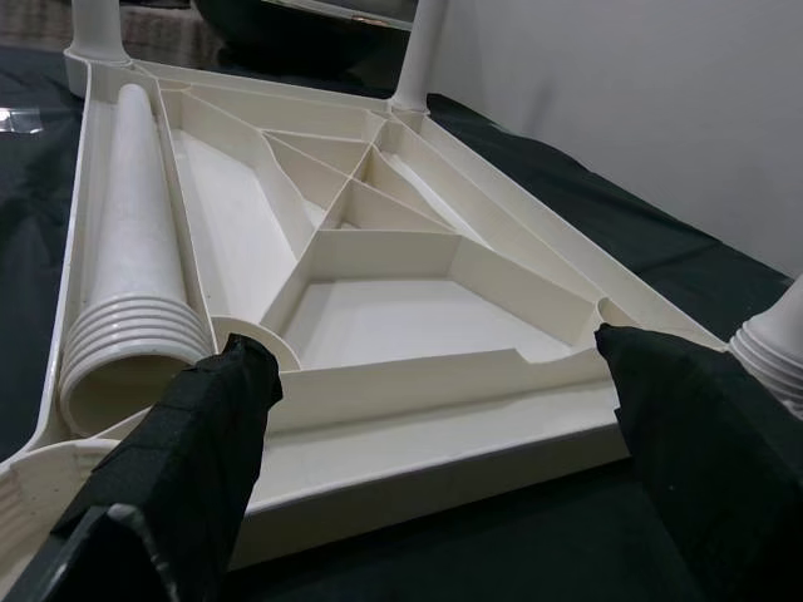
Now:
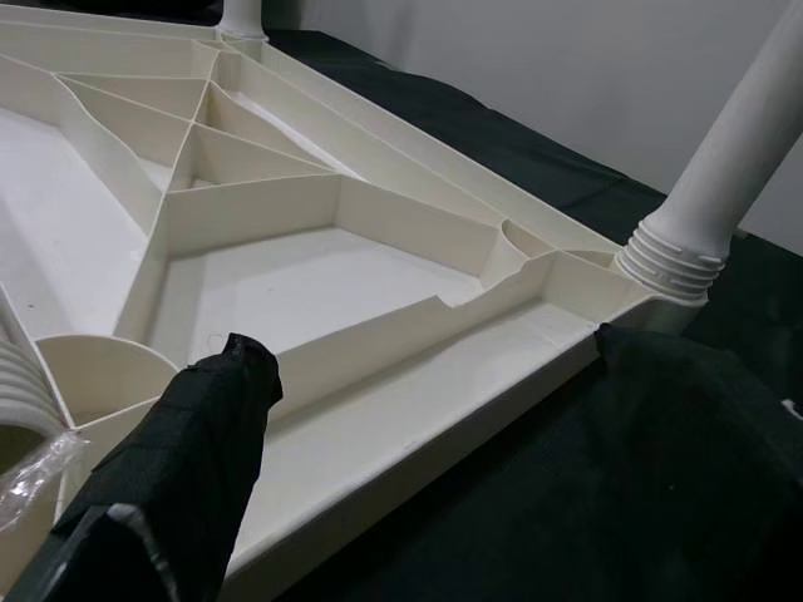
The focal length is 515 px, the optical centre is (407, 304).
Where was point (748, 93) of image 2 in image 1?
out of view
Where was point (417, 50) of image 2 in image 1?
[543, 127]
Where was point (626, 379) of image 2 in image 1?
on the gripper
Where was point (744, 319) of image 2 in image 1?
out of view
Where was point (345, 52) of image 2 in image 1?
[477, 122]
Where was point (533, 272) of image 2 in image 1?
hidden
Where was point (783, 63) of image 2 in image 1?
out of view
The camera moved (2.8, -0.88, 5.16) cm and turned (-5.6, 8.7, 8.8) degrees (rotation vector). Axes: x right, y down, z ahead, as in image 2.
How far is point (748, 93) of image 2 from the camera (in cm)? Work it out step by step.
Match in image 1: out of view, so can't triangulate
Estimated depth ≈ 24.4 cm
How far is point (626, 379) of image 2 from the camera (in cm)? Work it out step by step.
Match in image 1: it moves with the camera, so can't triangulate
Estimated depth ≈ 9.2 cm
